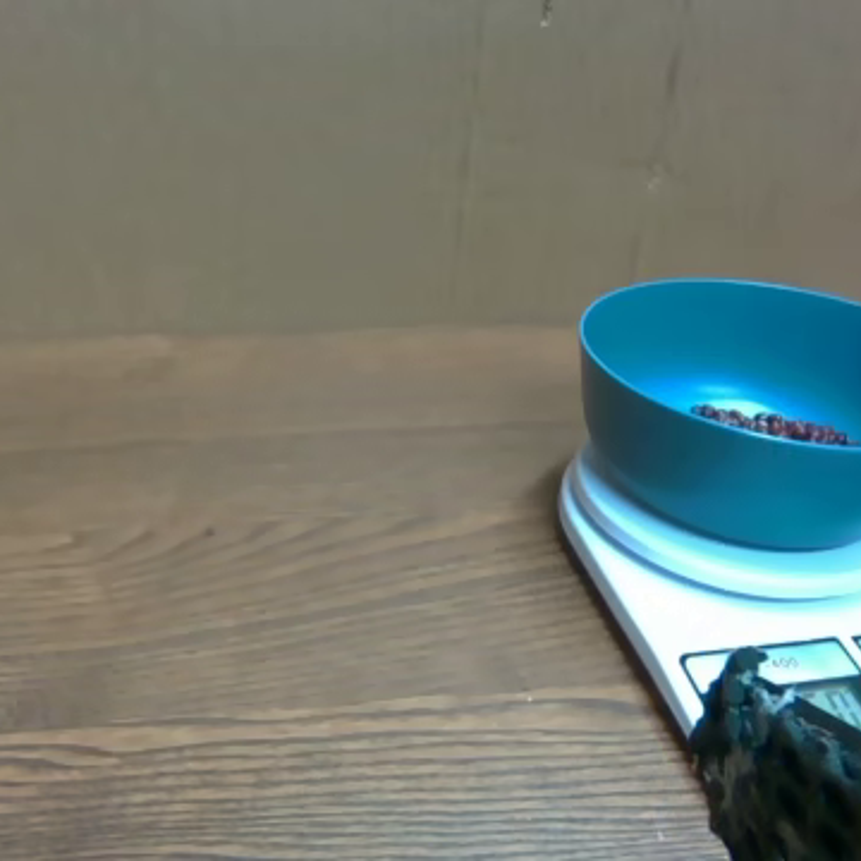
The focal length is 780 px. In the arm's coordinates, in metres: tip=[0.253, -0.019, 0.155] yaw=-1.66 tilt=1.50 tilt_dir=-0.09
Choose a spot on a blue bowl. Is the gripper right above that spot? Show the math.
Blue bowl: pixel (754, 347)
Where the gripper would land: below the image
Gap right in the image ≈ 0.219 m
Gap up in the image ≈ 0.313 m
Image right, in the arm's axes = (cos(yaw), sin(yaw)) = (cos(-1.66), sin(-1.66)) = (-0.089, -0.996)
Image up, in the arm's axes = (-sin(yaw), cos(yaw)) = (0.996, -0.089)
Move = gap right × image right + gap up × image up = 0.219 × (-0.089, -0.996) + 0.313 × (0.996, -0.089) = (0.292, -0.246) m
Goal = tip + move = (0.253, -0.019) + (0.292, -0.246) = (0.545, -0.265) m
Distance to move = √(0.292² + (-0.246)²) = 0.382 m
Lined up (within 0.02 m)? 0.382 ≥ 0.02, so no
